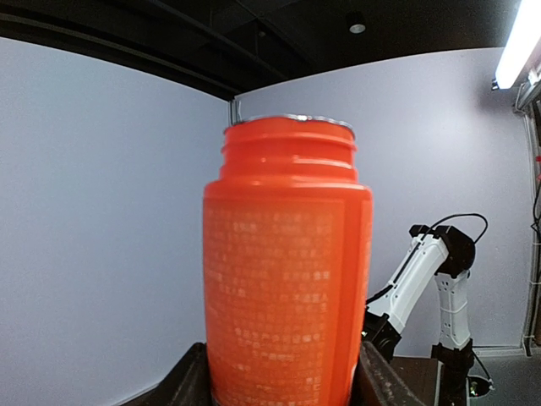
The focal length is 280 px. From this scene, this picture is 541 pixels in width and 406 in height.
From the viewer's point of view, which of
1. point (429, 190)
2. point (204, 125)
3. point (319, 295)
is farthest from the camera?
point (204, 125)

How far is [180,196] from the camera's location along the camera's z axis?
88.6cm

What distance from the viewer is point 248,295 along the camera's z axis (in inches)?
2.59

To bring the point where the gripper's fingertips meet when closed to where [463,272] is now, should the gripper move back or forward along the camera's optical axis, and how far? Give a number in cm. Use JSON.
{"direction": "forward", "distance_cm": 38.1}

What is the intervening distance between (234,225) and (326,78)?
38.97 inches

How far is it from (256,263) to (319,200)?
2.0 centimetres

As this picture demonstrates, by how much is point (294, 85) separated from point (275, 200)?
1.04m

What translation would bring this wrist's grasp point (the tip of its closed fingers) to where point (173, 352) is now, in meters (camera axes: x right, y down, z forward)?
(-0.326, 0.383, 0.684)

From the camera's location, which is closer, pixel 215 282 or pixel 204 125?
pixel 215 282

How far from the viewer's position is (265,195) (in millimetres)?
64

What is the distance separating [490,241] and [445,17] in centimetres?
295.1

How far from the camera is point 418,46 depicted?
262.2 cm

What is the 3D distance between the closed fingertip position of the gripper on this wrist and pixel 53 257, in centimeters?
67.7

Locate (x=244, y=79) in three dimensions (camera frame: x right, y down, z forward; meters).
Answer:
(-0.455, -1.824, 3.599)

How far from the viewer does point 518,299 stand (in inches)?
24.01

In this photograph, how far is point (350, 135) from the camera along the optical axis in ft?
0.24

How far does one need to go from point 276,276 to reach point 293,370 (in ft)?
0.08

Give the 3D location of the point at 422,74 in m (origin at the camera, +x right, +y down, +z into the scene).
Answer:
(0.448, -0.430, 0.737)

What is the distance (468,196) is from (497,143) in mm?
183

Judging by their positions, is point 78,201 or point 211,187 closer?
point 211,187

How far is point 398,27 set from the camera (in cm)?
252.5

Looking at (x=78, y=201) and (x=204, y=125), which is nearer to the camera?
(x=78, y=201)

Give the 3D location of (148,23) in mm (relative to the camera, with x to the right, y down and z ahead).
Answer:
(-1336, -1948, 2286)

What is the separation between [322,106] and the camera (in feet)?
3.07

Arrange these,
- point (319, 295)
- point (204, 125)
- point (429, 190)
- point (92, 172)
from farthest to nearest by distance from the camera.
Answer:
point (204, 125), point (429, 190), point (92, 172), point (319, 295)

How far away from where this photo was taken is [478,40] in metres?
2.22

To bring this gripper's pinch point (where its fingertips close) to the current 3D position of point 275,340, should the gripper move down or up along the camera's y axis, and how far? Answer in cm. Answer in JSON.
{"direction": "up", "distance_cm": 2.2}
